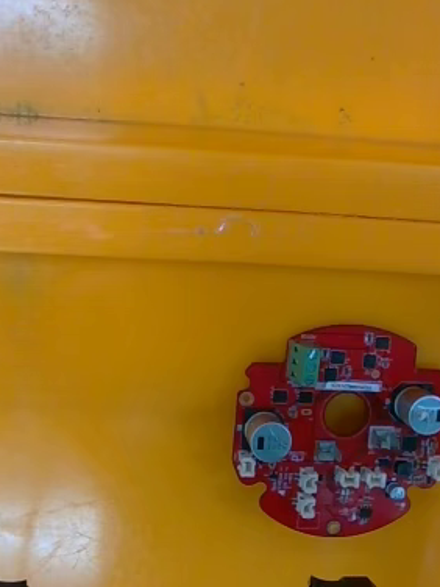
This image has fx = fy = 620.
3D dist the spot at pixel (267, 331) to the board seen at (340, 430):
2.1 inches
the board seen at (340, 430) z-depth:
10.3 inches
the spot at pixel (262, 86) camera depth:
8.8 inches
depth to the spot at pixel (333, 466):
10.1 inches
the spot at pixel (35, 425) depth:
9.8 inches
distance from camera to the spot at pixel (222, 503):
10.6 inches
